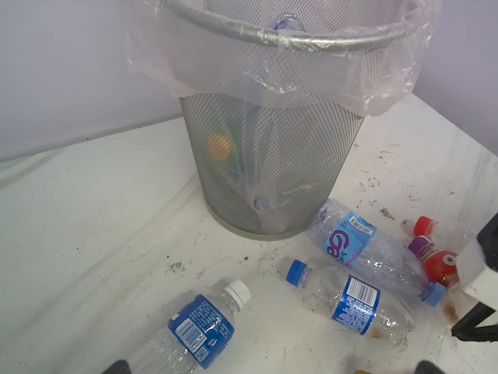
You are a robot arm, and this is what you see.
Q1. Compared with the right side of the image, does the left side show more or less of the blue-capped bottle at pixel column 353, row 306?
A1. less

Q2. For an observer opposite the camera and looking at it, does the big pale-blue-labelled bottle at pixel column 353, row 238 appear to the left of the white-capped bottle at pixel column 195, row 333?
A2. yes

Q3. If the image is given a quarter turn clockwise, would the white-capped bottle at pixel column 195, row 333 end up above or below the blue-capped bottle at pixel column 353, row 306?
A3. above

Q4. Hit the big pale-blue-labelled bottle at pixel column 353, row 238 from its right side, as seen in the image: would it move toward the picture's middle?
A4. yes

